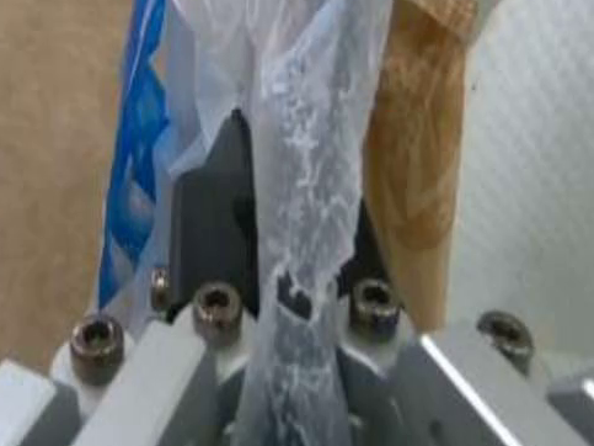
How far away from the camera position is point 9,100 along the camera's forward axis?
21.35 inches

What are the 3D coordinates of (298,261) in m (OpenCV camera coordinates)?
(0.000, 0.005, 0.100)

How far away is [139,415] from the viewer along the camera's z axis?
0.08m

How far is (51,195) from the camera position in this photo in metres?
0.51

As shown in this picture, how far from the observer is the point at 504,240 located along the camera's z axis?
0.514ft

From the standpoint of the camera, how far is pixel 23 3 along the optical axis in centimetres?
61.2

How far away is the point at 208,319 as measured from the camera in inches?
3.80

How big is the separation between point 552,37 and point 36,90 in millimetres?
524

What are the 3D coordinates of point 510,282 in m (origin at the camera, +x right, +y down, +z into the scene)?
(0.052, 0.011, 0.160)

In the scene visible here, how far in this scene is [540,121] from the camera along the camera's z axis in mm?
147

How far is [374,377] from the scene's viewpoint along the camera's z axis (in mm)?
98

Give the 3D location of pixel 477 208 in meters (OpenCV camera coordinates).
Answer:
(0.043, -0.003, 0.154)

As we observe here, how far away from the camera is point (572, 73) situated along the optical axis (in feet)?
0.47
